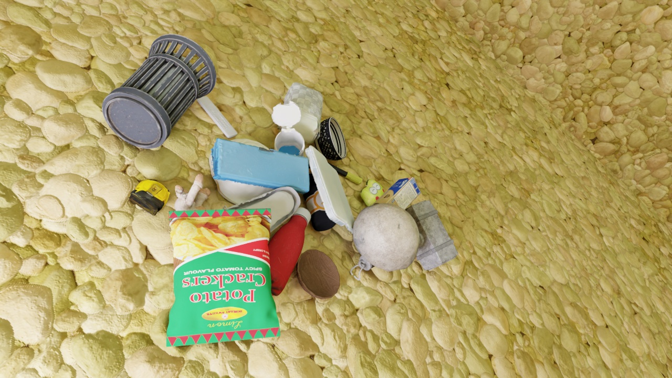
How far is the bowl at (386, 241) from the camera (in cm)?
117.4
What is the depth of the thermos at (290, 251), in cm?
105.1
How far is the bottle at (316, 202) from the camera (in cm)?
120.8
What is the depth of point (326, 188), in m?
1.19
